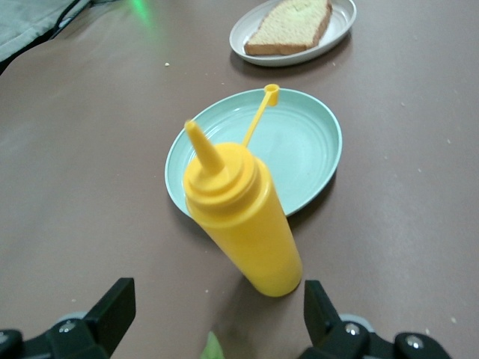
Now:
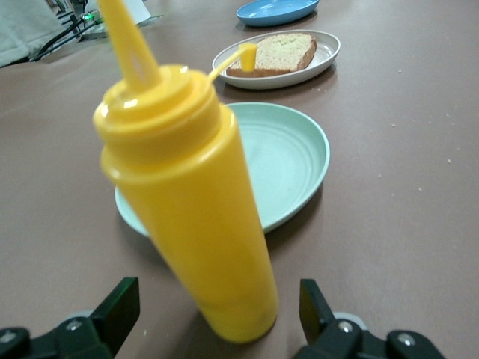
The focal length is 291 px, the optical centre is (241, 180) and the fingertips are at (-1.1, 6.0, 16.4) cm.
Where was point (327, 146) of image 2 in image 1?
[340, 136]
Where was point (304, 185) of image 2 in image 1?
[320, 169]
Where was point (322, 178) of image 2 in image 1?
[335, 166]
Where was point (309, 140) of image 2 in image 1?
[324, 126]
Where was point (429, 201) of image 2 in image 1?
[426, 181]
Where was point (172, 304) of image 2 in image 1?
[223, 271]
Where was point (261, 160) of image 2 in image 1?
[283, 145]
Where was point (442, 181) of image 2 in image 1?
[440, 162]
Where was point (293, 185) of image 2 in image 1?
[311, 168]
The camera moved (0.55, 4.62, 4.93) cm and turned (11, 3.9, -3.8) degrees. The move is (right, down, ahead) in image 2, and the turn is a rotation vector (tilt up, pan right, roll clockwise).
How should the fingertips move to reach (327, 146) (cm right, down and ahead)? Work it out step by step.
Same point in image 1: (340, 136)
Lens distortion: small
Without the rotation = (340, 136) rotated by (-11, -3.9, 3.8) degrees = (318, 198)
Parallax in y = 198 − 146 = 52 px
Pixels from centre = 198 − 180 = 18 px
Depth = (focal length × move down − pixels from centre × move ahead) ÷ parallax = (291 × 4.62 − 18 × 4.93) ÷ 52 = (1344.42 − 88.74) ÷ 52 = 1255.68 ÷ 52 = 24.1 cm
Right of the camera = (x − centre x) × depth ÷ focal length = (327 − 241) × 24.1 ÷ 291 = 7.1 cm
Down from the camera = (y − centre y) × depth ÷ focal length = (146 − 180) × 24.1 ÷ 291 = -2.8 cm
Offset = (right, down, depth) − fingertips = (7.1, -2.8, 24.1) − (-1.1, 6.0, 16.4) = (8.2, -8.8, 7.7) cm
Between the fingers? no
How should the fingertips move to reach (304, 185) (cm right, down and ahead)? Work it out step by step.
Same point in image 1: (320, 169)
Lens distortion: small
Without the rotation = (320, 169) rotated by (-11, -3.9, 3.8) degrees = (299, 230)
Parallax in y = 230 − 185 = 45 px
Pixels from centre = 230 − 180 = 50 px
Depth = (focal length × move down − pixels from centre × move ahead) ÷ parallax = (291 × 4.62 − 50 × 4.93) ÷ 45 = (1344.42 − 246.5) ÷ 45 = 1097.92 ÷ 45 = 24.4 cm
Right of the camera = (x − centre x) × depth ÷ focal length = (304 − 241) × 24.4 ÷ 291 = 5.3 cm
Down from the camera = (y − centre y) × depth ÷ focal length = (185 − 180) × 24.4 ÷ 291 = 0.4 cm
Offset = (right, down, depth) − fingertips = (5.3, 0.4, 24.4) − (-1.1, 6.0, 16.4) = (6.4, -5.6, 8.0) cm
Between the fingers? no
